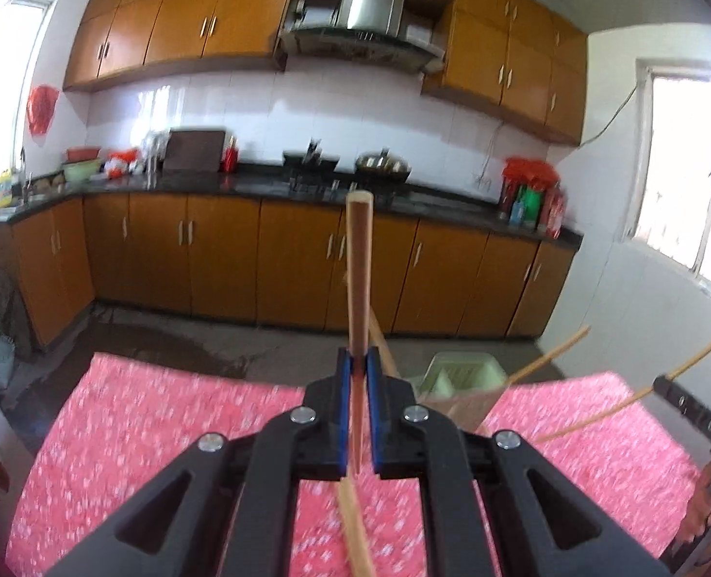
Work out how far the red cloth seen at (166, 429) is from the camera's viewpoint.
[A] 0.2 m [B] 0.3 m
B
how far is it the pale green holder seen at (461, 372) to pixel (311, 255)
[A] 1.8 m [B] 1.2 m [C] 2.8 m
B
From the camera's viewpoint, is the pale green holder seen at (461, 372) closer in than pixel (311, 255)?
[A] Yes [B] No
A
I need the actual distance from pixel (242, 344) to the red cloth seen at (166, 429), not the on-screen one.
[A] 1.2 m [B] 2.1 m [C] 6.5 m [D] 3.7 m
A
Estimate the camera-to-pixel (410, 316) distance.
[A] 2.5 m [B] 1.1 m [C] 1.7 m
C
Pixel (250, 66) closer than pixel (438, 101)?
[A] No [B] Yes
B
